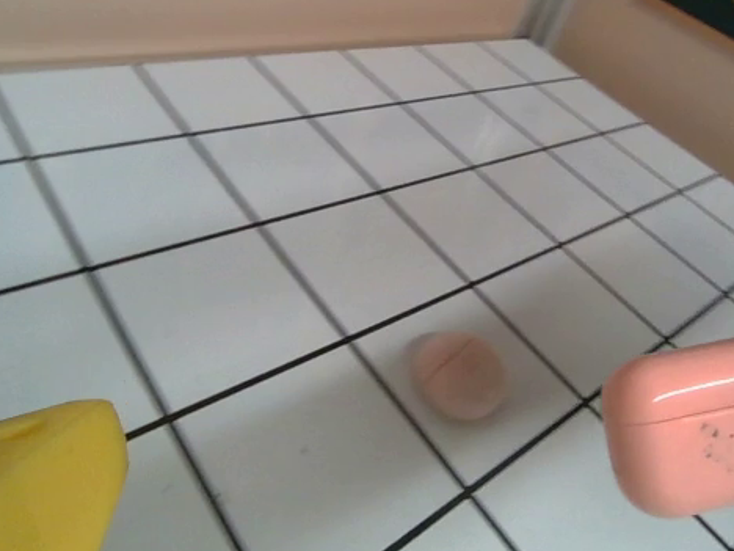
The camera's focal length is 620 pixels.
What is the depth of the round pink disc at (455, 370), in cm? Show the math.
Actual size ~ 5.1 cm
Edge pixels: (443, 332), (473, 421)
Apparent size = sqrt((473 - 443)**2 + (421 - 332)**2) = 94 px
Depth = focal length * actual size / apparent size = 620 * 5.1 / 94 = 33.6 cm
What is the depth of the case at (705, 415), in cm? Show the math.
Actual size ~ 4.4 cm
Edge pixels: (693, 348), (723, 506)
Apparent size = sqrt((723 - 693)**2 + (506 - 348)**2) = 161 px
Depth = focal length * actual size / apparent size = 620 * 4.4 / 161 = 16.9 cm
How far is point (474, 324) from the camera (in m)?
0.379
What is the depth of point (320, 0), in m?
0.613
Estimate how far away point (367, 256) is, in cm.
39.7
